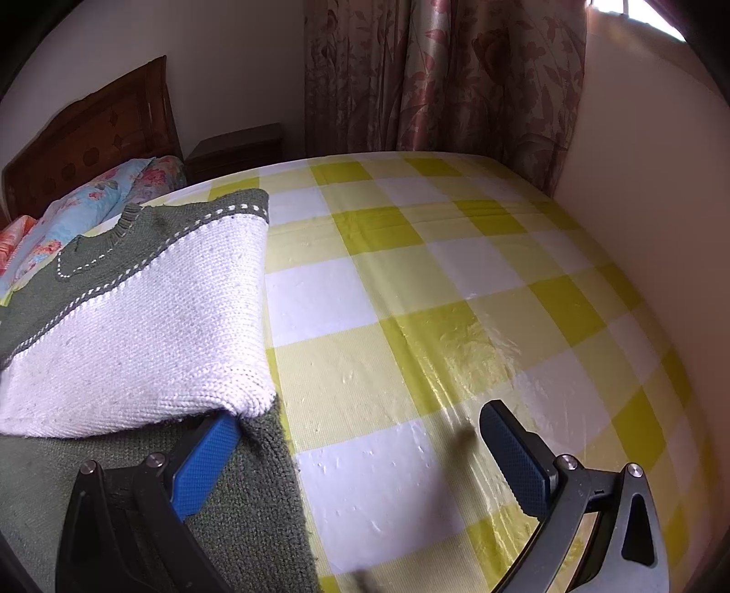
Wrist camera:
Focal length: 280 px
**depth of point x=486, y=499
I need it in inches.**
4.2in

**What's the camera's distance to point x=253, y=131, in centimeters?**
112.1cm

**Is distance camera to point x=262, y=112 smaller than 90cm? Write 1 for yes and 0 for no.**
0

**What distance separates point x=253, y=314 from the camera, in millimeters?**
145mm

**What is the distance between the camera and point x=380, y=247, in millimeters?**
210mm

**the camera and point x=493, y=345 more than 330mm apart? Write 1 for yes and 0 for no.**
0

